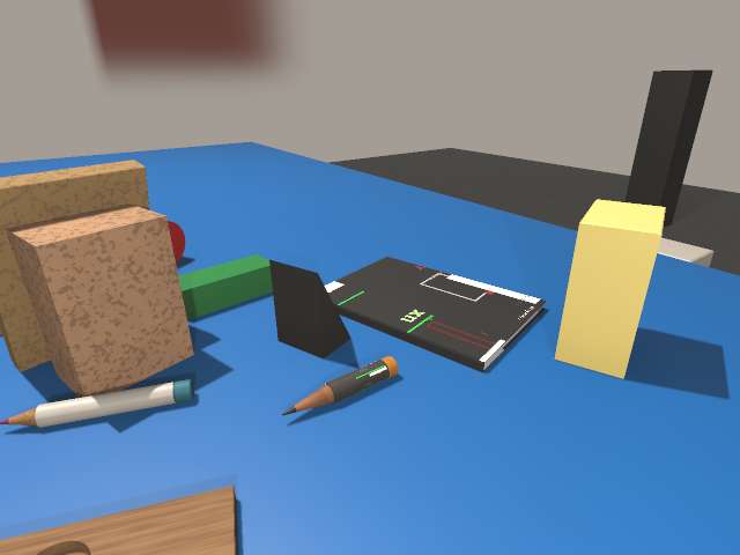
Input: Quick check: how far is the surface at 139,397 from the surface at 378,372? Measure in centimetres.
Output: 16.2
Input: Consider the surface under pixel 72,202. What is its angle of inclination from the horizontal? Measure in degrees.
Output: 77
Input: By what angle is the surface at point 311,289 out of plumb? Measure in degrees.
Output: 0
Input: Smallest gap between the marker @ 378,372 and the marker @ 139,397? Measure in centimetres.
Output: 6.9
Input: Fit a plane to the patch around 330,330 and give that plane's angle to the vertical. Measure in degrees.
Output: 0
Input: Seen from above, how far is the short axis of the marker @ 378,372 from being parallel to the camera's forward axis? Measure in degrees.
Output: 36
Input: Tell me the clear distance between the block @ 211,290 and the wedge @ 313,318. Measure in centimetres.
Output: 7.9
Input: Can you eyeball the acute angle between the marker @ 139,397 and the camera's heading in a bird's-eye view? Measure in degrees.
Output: 74
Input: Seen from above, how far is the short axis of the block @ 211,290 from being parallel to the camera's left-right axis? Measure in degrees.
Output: 49
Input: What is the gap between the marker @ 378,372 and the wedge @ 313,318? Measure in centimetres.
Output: 4.1
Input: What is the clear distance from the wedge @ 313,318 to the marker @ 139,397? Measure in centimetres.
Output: 8.3
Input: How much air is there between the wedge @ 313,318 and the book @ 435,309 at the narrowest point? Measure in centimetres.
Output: 2.5
